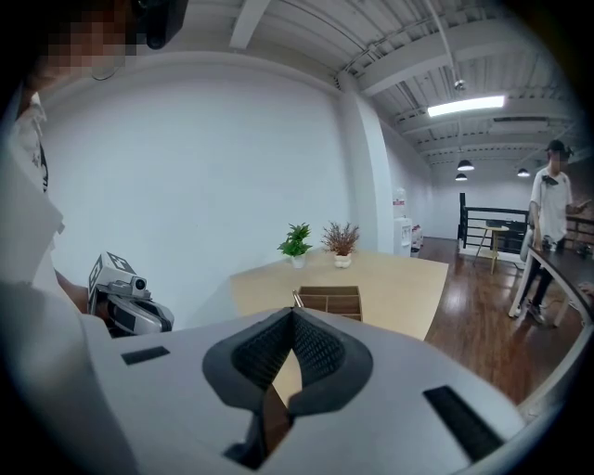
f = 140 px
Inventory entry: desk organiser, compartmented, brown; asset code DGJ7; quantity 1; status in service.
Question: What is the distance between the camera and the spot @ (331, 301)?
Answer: 38.9cm.

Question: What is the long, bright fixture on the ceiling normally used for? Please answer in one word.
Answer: Lighting

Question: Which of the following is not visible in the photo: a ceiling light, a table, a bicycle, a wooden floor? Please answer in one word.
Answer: Bicycle

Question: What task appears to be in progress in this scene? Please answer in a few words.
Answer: Positioning a gripper over a table

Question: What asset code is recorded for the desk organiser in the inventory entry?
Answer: The recorded asset code is DGJ7.

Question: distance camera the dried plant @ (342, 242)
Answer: 77.0cm.

